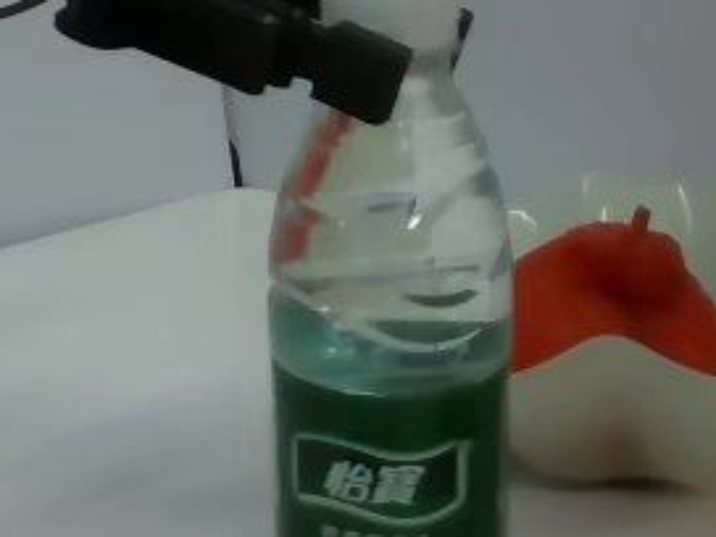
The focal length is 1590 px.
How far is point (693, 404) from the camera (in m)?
0.44
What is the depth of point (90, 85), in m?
0.94
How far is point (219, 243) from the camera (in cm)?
85.6
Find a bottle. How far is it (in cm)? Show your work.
Pixel: (388, 251)
Opposite edges: (272, 318), (509, 323)
Apparent span = √((509 - 272)² + (323 - 318)²) = 237 px
True span ≈ 5.5 cm
Distance = focal length · true span / apparent span = 1590 · 5.5 / 237 = 36.9 cm
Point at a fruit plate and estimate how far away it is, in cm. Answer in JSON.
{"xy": [606, 414], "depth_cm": 45.7}
